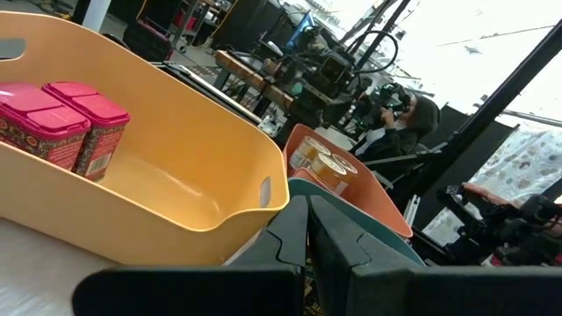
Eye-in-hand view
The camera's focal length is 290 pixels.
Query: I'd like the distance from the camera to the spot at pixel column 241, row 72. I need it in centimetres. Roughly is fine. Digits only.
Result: 198
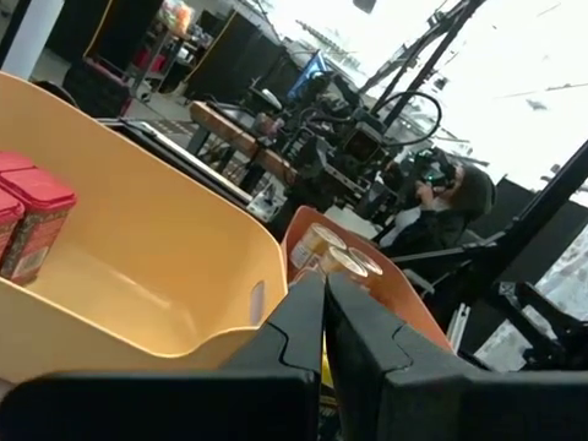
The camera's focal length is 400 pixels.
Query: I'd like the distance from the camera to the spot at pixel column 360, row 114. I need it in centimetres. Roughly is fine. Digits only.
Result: 63
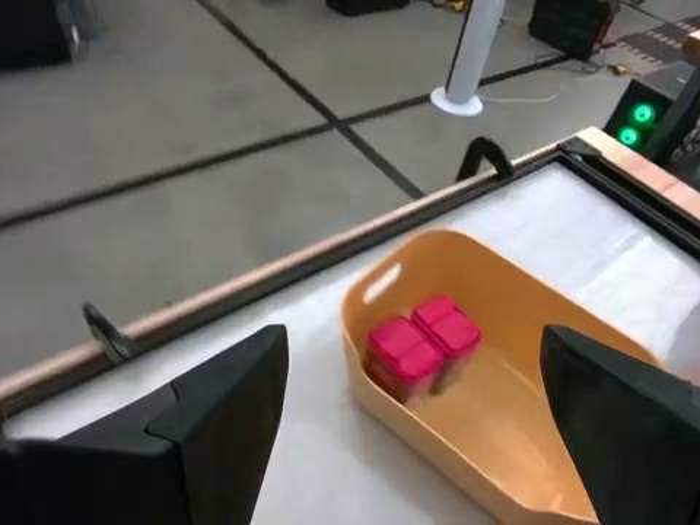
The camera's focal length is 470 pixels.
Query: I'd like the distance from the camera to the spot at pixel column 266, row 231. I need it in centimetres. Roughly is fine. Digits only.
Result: 179
